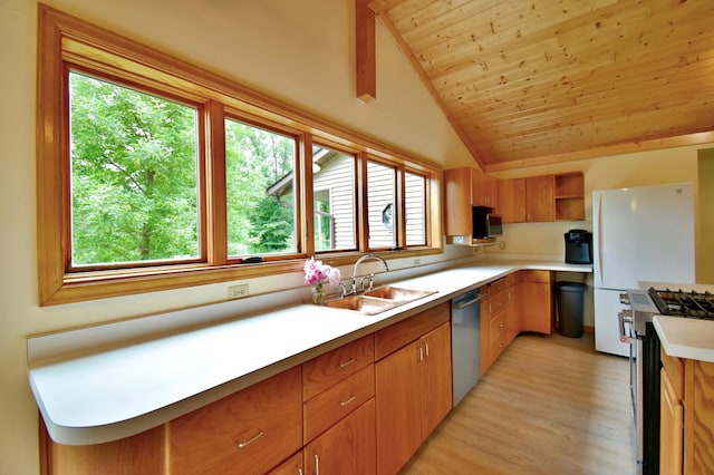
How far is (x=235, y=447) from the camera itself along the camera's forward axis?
0.88 meters

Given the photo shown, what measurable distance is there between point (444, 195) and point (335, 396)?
116 inches

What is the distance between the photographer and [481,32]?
9.25ft

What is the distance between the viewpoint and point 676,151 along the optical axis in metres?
3.47

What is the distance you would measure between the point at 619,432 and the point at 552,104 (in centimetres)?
322

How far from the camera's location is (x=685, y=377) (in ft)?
3.21

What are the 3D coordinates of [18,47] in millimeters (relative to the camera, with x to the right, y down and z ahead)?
(-1147, -644, 1001)

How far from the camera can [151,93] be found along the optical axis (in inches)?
55.6

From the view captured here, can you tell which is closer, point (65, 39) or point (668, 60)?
point (65, 39)

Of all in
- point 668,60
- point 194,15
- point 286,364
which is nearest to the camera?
point 286,364

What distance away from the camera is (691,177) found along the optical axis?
11.2 feet

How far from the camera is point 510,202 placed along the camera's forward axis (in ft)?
14.3

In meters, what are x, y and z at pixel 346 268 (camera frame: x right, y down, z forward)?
(-0.08, 0.24, 2.31)

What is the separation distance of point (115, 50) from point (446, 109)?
3.49 meters

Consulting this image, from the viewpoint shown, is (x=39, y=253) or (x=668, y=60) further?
(x=668, y=60)

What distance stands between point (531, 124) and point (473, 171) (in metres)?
1.04

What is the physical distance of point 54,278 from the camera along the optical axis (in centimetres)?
104

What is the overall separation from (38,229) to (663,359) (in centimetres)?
247

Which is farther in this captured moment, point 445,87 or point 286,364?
point 445,87

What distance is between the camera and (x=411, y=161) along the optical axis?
315cm

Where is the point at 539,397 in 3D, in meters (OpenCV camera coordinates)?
(1.49, 1.31, 2.41)

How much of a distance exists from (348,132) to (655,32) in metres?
2.82

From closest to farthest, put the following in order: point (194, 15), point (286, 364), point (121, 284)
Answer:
point (286, 364), point (121, 284), point (194, 15)
